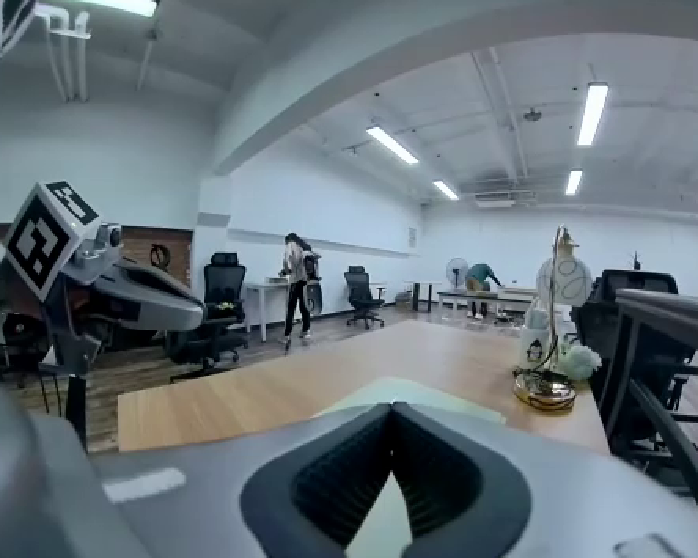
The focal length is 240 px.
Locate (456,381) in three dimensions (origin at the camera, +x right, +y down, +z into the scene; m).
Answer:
(0.267, 0.262, 0.531)

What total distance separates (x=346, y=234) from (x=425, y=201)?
10.107ft

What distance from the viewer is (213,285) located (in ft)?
8.99

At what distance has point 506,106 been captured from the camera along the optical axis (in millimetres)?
2437

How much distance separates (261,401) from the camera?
452 mm

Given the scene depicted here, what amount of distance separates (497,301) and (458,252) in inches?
135.43

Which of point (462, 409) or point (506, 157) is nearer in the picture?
point (462, 409)

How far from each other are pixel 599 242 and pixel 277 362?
627.8 cm

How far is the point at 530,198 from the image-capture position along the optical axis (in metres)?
4.42

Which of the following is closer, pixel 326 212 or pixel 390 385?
pixel 390 385

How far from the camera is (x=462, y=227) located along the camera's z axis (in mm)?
5646

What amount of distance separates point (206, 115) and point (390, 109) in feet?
8.26

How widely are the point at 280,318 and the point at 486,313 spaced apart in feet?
14.04

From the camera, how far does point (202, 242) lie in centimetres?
283.7

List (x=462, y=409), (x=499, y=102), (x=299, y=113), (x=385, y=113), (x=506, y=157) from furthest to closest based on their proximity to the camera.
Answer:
1. (x=506, y=157)
2. (x=385, y=113)
3. (x=499, y=102)
4. (x=299, y=113)
5. (x=462, y=409)

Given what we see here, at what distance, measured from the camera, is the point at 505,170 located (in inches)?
170.19

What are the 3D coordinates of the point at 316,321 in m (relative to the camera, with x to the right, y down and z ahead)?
(-0.596, 0.769, 4.319)

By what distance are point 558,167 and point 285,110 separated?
5573 mm

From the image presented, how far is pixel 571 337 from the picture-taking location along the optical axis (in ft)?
9.78

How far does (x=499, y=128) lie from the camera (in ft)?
9.70

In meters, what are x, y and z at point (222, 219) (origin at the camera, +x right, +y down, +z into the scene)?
(-1.630, -0.758, 2.913)

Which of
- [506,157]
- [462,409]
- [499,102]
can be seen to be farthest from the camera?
[506,157]

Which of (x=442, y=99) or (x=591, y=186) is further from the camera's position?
(x=591, y=186)
